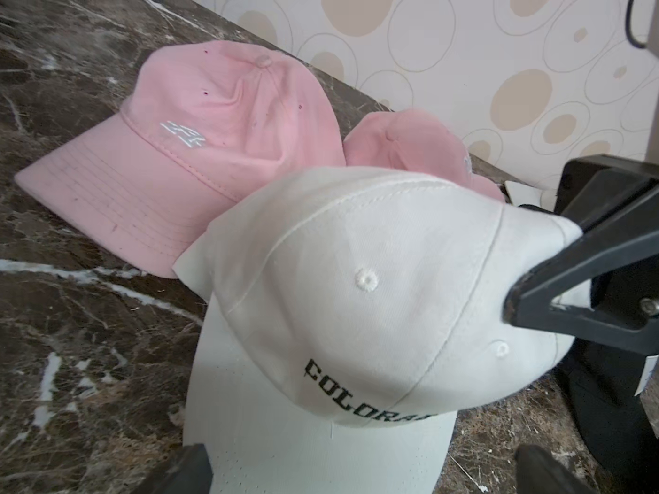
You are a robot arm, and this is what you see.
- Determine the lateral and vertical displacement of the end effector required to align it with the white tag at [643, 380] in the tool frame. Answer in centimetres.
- 33.9 centimetres right, 18.2 centimetres down.
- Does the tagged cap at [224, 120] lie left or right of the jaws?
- Left.
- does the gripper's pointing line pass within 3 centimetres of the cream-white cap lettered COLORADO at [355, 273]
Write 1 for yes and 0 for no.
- 0
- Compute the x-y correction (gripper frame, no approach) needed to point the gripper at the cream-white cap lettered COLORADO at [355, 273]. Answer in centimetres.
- 0.2 centimetres left, 4.0 centimetres up.
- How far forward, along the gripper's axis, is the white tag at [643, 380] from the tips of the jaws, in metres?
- 0.223 metres.
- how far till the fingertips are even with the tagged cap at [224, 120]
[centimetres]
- 23.1 centimetres.
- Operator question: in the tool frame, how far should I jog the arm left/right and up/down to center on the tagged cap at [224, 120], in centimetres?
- 11.4 centimetres left, 8.1 centimetres up.
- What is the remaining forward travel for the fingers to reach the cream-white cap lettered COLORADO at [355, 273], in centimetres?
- 3.7 centimetres.
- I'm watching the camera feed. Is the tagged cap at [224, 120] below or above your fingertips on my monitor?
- Above.
